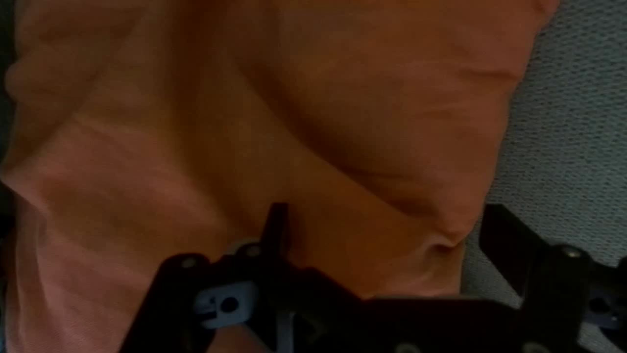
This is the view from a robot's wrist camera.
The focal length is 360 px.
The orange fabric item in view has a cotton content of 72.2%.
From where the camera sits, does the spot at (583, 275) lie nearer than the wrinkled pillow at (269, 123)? yes
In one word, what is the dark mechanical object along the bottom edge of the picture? Gripper
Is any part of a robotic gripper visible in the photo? Yes, it is.
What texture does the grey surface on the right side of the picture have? It has a fine, woven-looking texture.
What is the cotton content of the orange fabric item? Its cotton content is 72.2%.
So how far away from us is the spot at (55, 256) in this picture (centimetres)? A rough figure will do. 17
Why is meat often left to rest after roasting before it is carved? Resting helps the meat hold on to its juices when it is cut.
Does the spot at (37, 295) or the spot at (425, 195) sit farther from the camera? spot at (37, 295)
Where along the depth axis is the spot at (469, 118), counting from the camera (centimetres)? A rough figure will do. 17
